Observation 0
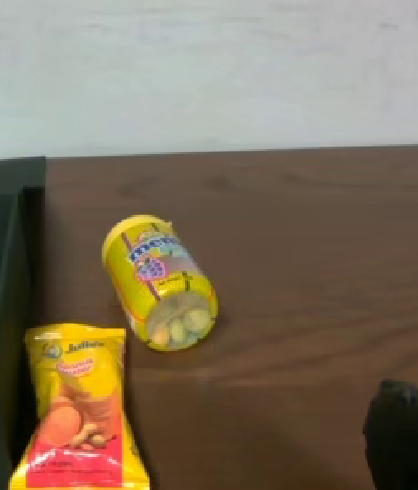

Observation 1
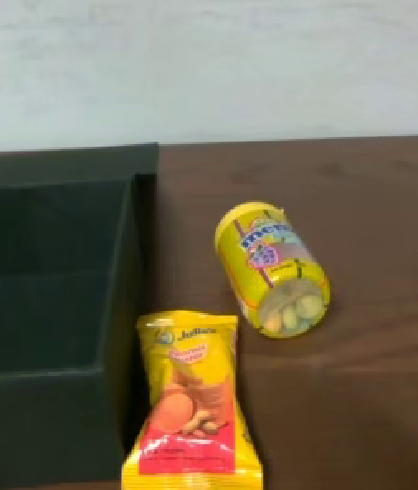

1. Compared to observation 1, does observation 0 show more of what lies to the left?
No
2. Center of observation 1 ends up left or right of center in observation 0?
Left
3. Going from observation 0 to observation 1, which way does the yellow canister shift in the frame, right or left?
Right
